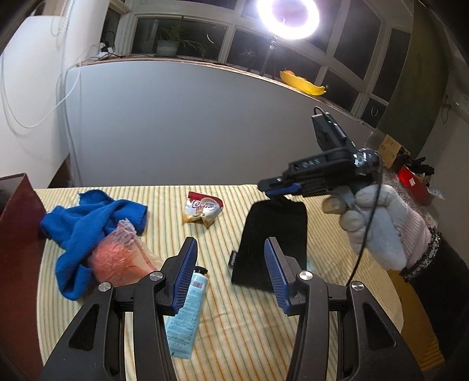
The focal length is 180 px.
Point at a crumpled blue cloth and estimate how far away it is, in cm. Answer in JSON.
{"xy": [85, 229], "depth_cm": 14.6}
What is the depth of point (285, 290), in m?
0.071
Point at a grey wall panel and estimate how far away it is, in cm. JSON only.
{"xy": [190, 123], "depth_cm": 56.1}
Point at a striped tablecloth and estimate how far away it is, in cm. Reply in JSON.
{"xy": [249, 322], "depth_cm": 17.3}
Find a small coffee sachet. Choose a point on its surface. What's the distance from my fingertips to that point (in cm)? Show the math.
Where the fingertips would meet: at (230, 242), depth ≈ 13.1 cm
Small coffee sachet: at (202, 209), depth ≈ 26.4 cm
Ahead = object depth − fingertip depth = 26.4 − 13.1 = 13.3 cm
Right of the fingertips ≈ -4.1 cm
Down from the fingertips ≈ -1.3 cm
Straight-line distance = √(ahead² + right² + down²) = √(13.3² + (-4.1)² + (-1.3)²) = 14.0 cm
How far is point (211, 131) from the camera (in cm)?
60.4
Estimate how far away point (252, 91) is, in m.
0.535
